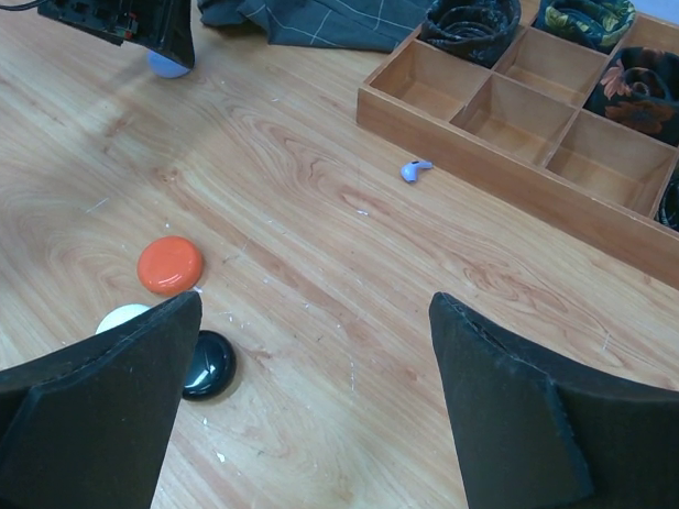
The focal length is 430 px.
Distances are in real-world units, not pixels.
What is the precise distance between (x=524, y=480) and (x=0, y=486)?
0.287 ft

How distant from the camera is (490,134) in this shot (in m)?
0.415

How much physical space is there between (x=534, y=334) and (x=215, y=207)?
0.922 ft

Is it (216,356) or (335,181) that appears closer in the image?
(216,356)

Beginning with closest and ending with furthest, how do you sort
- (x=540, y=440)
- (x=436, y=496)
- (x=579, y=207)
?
1. (x=540, y=440)
2. (x=436, y=496)
3. (x=579, y=207)

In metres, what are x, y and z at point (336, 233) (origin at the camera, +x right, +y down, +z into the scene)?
(-0.003, -0.018, 0.365)

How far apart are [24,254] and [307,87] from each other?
30.7cm

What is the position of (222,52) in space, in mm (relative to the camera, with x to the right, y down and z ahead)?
(-132, -230, 477)

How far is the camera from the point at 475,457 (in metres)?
0.107

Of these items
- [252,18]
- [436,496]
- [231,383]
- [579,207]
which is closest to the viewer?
[436,496]

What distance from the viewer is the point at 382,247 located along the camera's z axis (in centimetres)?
35.8

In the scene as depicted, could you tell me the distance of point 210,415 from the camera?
0.964 ft

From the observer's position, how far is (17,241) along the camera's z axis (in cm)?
35.8

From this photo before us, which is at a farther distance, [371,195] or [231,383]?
[371,195]

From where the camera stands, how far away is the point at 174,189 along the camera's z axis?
1.263 feet

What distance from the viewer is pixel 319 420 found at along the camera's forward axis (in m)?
0.293

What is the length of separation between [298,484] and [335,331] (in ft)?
0.343

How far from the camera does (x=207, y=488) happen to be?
0.273 meters

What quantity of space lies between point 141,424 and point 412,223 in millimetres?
296

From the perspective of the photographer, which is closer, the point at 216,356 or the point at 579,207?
the point at 216,356

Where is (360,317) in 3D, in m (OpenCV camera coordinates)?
(0.016, 0.048, 0.329)

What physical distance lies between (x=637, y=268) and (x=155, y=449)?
37.9 cm

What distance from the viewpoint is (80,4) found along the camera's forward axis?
1.103ft
